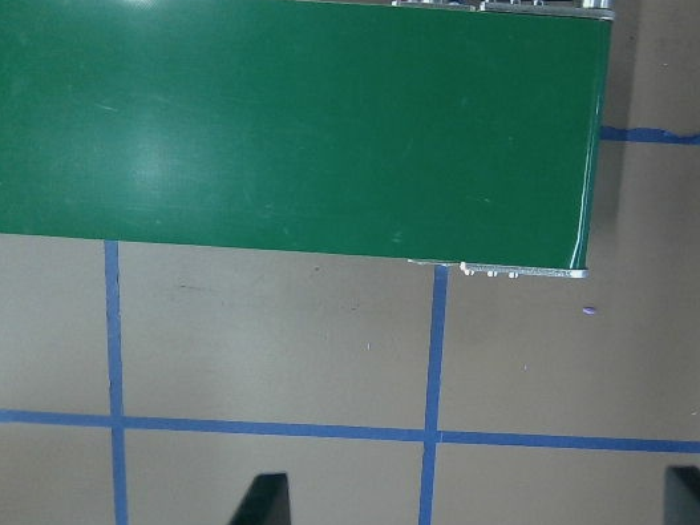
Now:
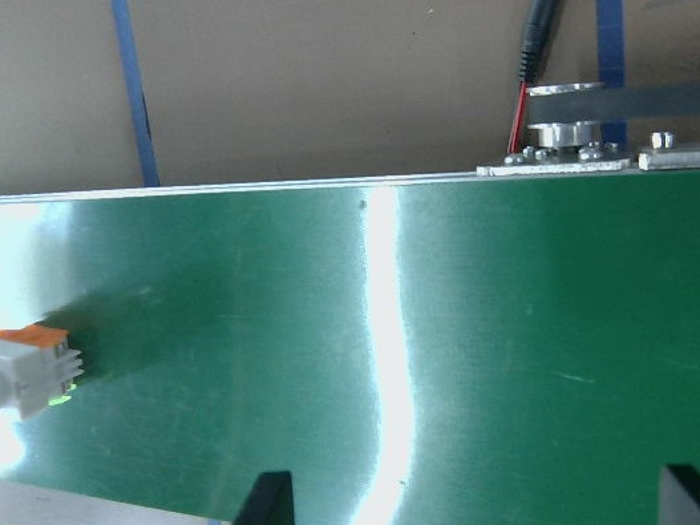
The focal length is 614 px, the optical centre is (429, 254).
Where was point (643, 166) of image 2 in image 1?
[481, 9]
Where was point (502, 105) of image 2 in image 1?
out of view
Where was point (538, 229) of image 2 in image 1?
[423, 39]
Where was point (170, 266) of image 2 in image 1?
[160, 42]
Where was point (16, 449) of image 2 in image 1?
out of view
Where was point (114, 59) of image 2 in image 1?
out of view
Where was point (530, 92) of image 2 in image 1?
out of view
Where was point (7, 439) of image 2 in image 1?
out of view
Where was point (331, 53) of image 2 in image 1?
out of view
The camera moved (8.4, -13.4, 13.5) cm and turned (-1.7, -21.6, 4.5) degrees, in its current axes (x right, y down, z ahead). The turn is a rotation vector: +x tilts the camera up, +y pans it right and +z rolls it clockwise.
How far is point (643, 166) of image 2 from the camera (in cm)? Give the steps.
Same point in image 1: (481, 9)
Lens distortion: small
Without the rotation = (481, 9) rotated by (1.7, 21.6, -4.5) degrees = (713, -54)
Disparity in y = -54 - 166 = -220 px
Pixels from centre = -54 - 254 = -308 px
Depth = (focal length * move down - pixels from centre * move ahead) / disparity = (614 * (-13.4) - (-308) * 13.5) / (-220) = (-8227.6 - (-4158)) / (-220) = -4069.6 / (-220) = 18.5 cm
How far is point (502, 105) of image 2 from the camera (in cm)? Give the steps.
Same point in image 1: out of view, so can't triangulate
Estimated depth ~ 26.3 cm
